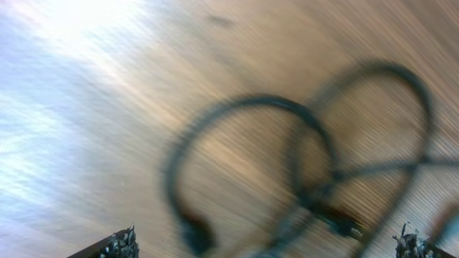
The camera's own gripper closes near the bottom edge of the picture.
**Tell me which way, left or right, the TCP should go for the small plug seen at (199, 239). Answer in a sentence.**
To line up with the small plug seen at (199, 239), the gripper must shift left.

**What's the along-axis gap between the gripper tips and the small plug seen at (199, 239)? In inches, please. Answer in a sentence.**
In the gripper's forward direction, the gap from the tips to the small plug seen at (199, 239) measures 2.4 in.

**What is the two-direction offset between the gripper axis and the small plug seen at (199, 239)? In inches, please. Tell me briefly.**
The gripper should go 1.8 in left and 2.2 in down.

